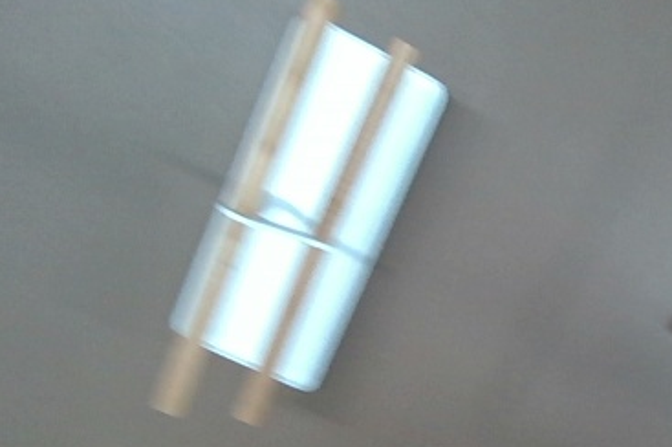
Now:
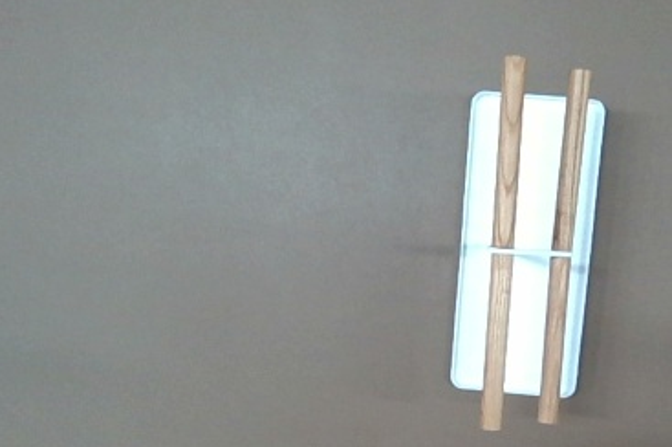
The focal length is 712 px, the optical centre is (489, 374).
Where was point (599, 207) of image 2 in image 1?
[403, 200]
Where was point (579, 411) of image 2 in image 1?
[311, 407]
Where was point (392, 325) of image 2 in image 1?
[126, 240]
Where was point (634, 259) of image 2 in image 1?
[422, 269]
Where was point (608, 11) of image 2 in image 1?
out of view
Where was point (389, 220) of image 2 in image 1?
[158, 118]
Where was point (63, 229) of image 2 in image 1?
out of view
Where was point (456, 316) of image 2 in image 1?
[205, 257]
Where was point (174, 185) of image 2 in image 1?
out of view
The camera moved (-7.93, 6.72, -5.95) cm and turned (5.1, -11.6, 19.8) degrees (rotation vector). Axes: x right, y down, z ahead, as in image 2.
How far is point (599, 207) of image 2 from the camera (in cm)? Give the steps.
Same point in image 1: (403, 200)
Lens distortion: small
With the camera's turn undone = (403, 200) rotated by (-5.1, 11.6, -19.8) degrees = (503, 280)
Shift in x = 503 − 599 = -96 px
Pixels from centre = 503 − 489 = 14 px
Depth = (focal length × move right − pixels from centre × move ahead) ÷ shift = (712 × (-7.93) − 14 × (-5.95)) ÷ (-96) = (-5646.16 − (-83.3)) ÷ (-96) = -5562.86 ÷ (-96) = 57.9 cm
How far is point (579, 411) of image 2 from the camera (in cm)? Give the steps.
Same point in image 1: (311, 407)
Lens distortion: small
With the camera's turn undone = (311, 407) rotated by (-5.1, 11.6, -19.8) degrees = (487, 501)
Shift in x = 487 − 579 = -92 px
Pixels from centre = 487 − 489 = -2 px
Depth = (focal length × move right − pixels from centre × move ahead) ÷ shift = (712 × (-7.93) − (-2) × (-5.95)) ÷ (-92) = (-5646.16 − 11.9) ÷ (-92) = -5658.06 ÷ (-92) = 61.5 cm
